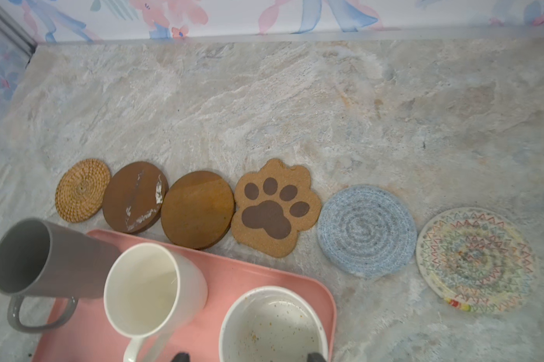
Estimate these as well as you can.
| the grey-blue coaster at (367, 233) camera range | 305 millimeters |
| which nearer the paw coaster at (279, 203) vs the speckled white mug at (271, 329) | The speckled white mug |
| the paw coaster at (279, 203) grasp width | 116 millimeters |
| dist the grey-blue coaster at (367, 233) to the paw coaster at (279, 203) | 111 millimeters |
